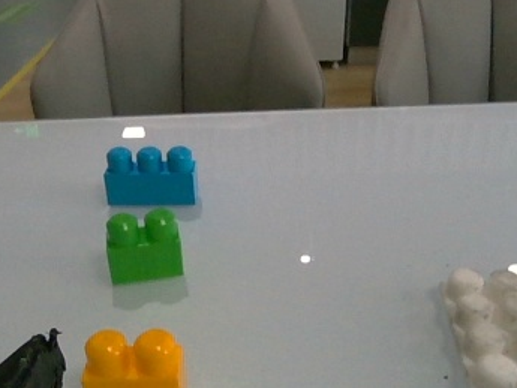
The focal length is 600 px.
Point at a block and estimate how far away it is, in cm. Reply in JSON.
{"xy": [131, 381], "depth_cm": 37.5}
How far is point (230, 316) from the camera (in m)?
0.487
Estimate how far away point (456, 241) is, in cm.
56.7
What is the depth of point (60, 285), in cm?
53.2
